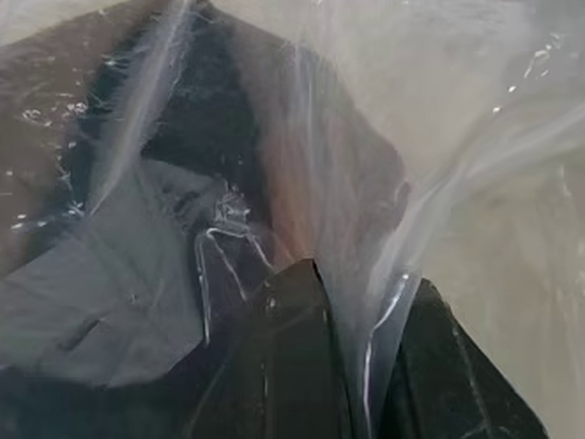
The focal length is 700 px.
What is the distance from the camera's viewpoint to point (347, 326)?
0.246 ft

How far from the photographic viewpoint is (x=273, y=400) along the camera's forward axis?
65 mm

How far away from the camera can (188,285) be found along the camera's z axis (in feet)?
0.361

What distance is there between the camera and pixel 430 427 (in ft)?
0.206

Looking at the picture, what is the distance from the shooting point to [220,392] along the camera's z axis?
67mm

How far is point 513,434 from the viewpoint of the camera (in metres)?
0.064

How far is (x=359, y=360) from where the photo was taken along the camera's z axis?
0.072 m

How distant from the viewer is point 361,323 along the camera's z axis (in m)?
0.075

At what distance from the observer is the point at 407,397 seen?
0.216 feet
